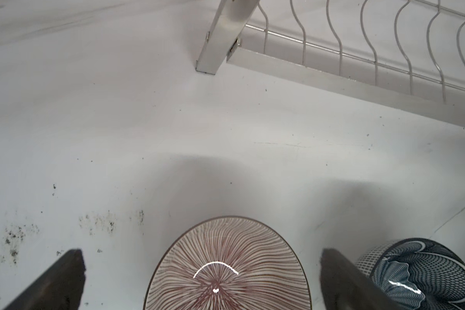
The lateral correction needed for the dish rack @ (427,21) is to the right.
Ignoring sideways offset, the dish rack is ahead of the fingertips along the gripper's pointing direction by 10.5 inches.
